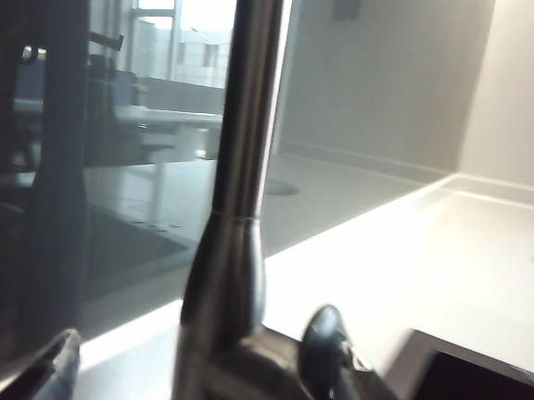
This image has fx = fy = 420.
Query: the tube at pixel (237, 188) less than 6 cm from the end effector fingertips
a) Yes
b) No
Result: b
